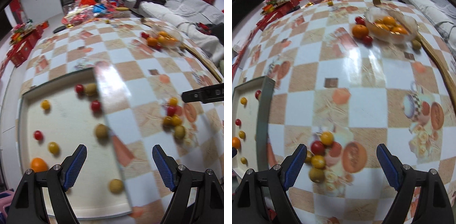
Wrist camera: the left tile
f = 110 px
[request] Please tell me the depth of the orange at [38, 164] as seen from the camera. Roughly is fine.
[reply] That's 15 cm.
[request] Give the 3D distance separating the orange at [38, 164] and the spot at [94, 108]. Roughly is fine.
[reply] Somewhere around 16 cm.
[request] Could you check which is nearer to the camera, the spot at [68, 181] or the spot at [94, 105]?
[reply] Going with the spot at [68, 181].
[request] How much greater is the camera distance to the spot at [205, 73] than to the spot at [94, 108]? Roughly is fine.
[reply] Close to 5 cm.
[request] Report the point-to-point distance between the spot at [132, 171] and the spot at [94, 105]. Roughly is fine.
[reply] Straight line: 14 cm.
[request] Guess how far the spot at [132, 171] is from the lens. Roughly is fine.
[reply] That's 17 cm.
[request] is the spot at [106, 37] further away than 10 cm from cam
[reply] Yes
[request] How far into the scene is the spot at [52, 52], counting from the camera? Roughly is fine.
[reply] The spot at [52, 52] sits about 31 cm away.
